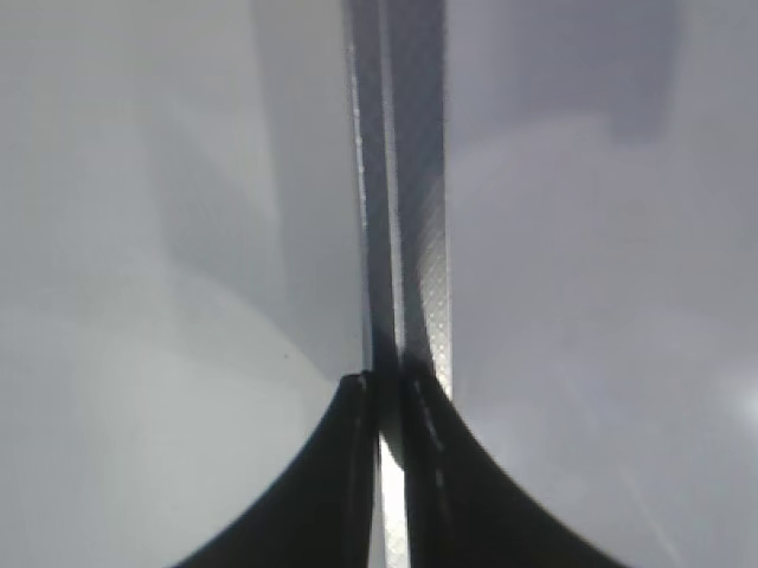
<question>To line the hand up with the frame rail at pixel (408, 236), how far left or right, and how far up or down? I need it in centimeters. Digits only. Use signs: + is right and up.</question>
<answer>(0.2, 4.3)</answer>
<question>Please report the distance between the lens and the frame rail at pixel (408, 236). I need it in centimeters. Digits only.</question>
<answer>10.4</answer>
